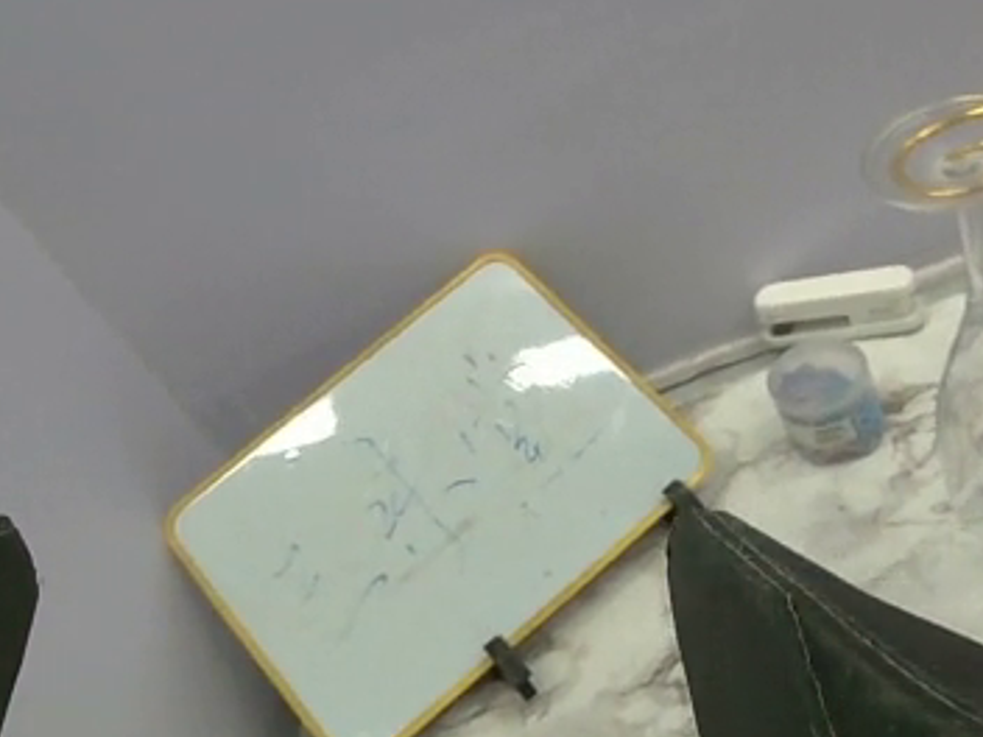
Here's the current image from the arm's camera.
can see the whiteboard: yes
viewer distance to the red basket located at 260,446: not found
